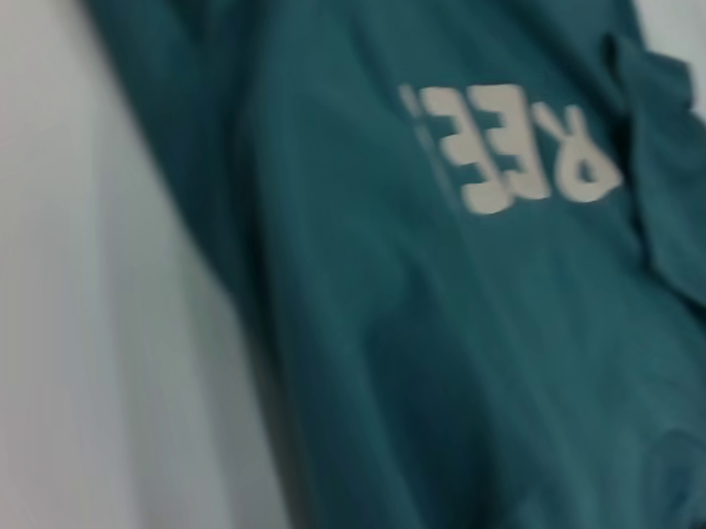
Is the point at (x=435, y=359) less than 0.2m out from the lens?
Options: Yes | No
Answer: No
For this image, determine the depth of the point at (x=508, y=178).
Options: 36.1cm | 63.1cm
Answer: 36.1cm
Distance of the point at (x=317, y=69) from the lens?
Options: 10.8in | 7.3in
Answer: 10.8in
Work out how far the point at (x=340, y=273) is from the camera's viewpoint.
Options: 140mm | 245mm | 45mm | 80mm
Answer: 245mm
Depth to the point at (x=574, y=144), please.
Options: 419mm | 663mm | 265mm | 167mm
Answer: 419mm
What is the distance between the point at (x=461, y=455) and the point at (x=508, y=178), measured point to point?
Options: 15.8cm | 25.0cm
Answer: 15.8cm
